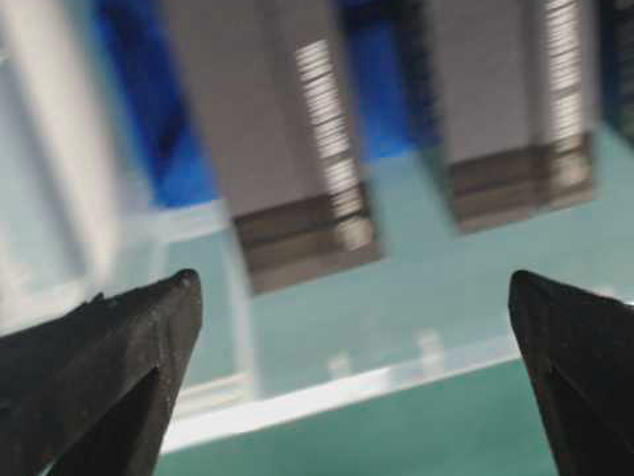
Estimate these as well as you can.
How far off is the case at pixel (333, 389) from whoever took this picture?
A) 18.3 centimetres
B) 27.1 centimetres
B) 27.1 centimetres
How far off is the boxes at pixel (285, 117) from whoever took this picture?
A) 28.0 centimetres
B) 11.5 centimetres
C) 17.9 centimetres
A) 28.0 centimetres
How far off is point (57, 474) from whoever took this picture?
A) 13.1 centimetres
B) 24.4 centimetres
A) 13.1 centimetres
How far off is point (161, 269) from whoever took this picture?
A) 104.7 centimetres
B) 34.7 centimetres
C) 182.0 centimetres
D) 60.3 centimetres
B) 34.7 centimetres
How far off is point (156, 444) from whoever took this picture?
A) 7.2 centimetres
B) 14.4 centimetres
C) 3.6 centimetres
B) 14.4 centimetres
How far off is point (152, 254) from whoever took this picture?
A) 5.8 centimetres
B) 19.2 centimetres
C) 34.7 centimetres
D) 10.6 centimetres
C) 34.7 centimetres
